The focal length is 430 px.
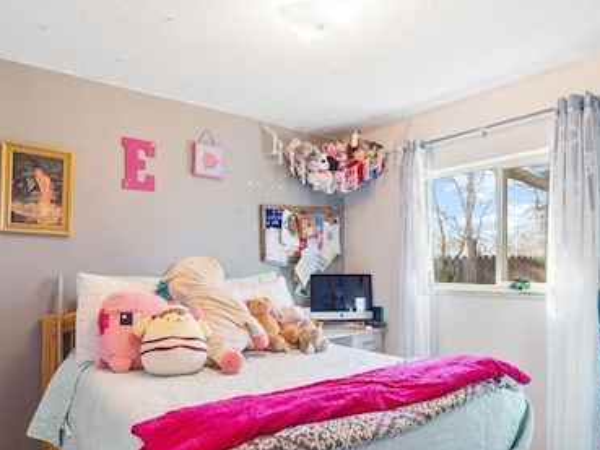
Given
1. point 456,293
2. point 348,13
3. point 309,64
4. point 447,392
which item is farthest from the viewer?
point 456,293

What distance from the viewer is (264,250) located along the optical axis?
3241 millimetres

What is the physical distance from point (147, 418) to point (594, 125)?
2560mm

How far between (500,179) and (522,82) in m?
0.59

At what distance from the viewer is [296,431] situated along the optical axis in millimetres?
1054

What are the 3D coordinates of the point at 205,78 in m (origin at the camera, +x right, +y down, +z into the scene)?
(-0.57, -0.85, 2.64)

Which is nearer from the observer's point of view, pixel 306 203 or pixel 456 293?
pixel 456 293

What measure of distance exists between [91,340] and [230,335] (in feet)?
2.11

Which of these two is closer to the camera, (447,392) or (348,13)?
(447,392)

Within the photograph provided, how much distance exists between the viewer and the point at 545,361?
2519 millimetres

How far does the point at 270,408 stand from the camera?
114 cm

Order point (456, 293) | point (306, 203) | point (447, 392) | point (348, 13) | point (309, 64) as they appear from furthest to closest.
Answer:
point (306, 203) > point (456, 293) > point (309, 64) > point (348, 13) > point (447, 392)

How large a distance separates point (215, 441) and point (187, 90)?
91.6 inches

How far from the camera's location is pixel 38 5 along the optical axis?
6.27 feet

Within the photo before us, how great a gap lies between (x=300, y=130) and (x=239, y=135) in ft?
2.01

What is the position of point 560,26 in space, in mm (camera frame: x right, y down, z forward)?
(1212, -913, 2175)

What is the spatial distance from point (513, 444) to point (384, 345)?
1744 mm

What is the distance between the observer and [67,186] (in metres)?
2.40

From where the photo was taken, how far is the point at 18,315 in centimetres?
221

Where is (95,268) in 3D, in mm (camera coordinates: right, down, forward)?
(-1206, 267, 2483)

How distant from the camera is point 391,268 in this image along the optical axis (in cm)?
339

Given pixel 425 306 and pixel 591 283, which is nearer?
pixel 591 283

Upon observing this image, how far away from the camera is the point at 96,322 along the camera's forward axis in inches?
78.5
